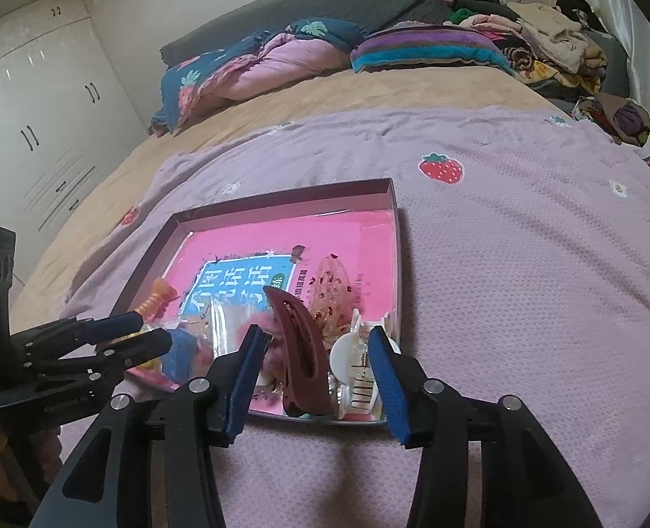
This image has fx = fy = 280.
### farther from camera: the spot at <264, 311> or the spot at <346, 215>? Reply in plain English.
Between the spot at <264, 311> and the spot at <346, 215>, the one lying at greater depth is the spot at <346, 215>.

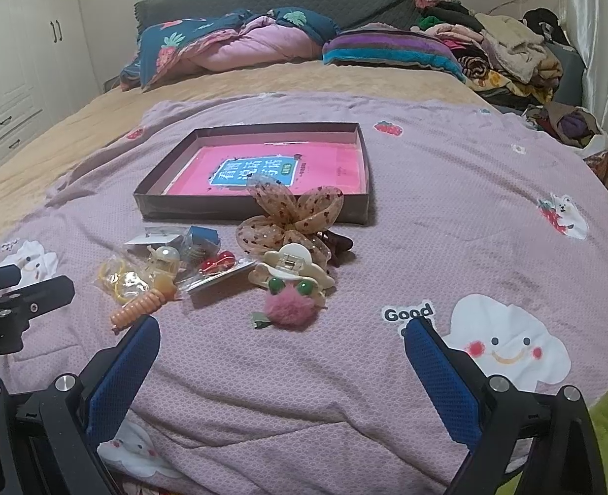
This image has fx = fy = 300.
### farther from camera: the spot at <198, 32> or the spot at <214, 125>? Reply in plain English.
Between the spot at <198, 32> and the spot at <214, 125>, the one lying at greater depth is the spot at <198, 32>.

